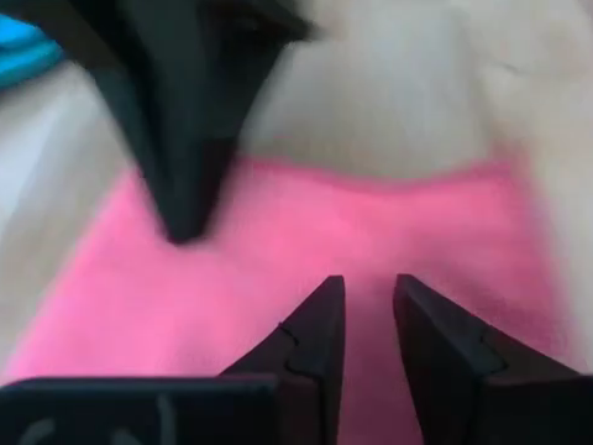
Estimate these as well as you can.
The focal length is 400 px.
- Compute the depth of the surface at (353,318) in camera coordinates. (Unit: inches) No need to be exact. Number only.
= 4
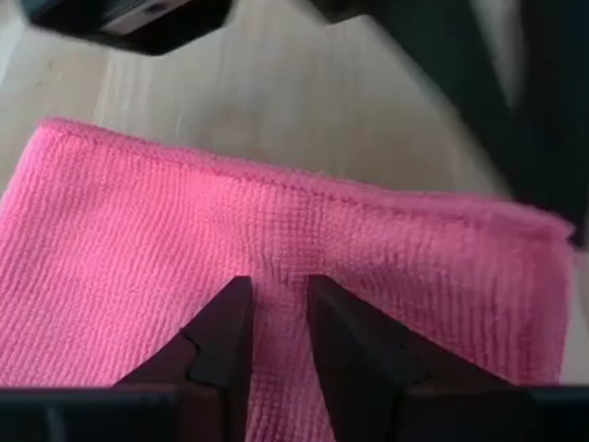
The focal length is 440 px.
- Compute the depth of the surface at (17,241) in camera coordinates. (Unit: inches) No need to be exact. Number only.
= 5
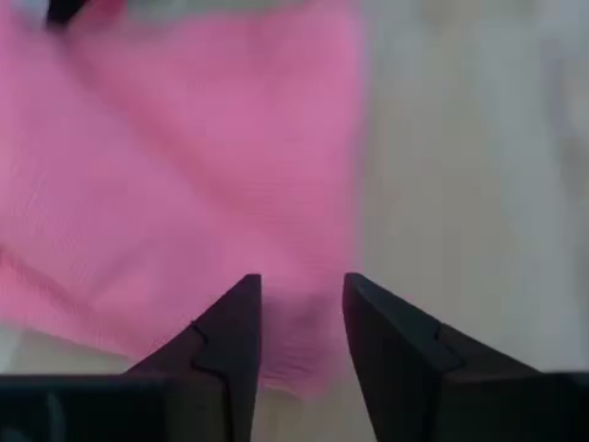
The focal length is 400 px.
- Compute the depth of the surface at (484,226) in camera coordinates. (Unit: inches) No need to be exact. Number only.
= 6
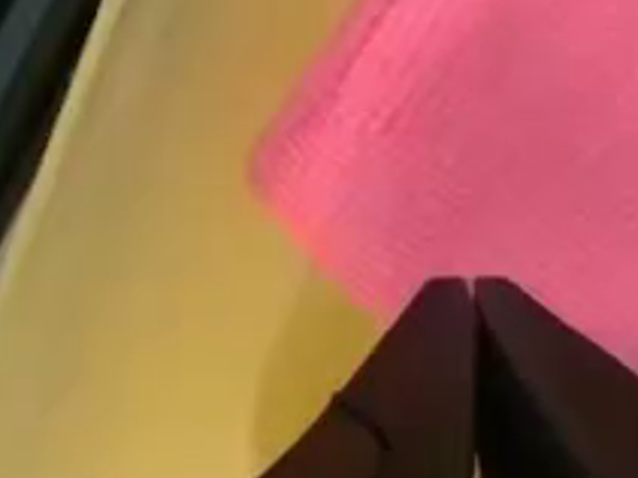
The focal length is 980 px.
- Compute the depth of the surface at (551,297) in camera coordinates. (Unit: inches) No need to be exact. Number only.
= 5
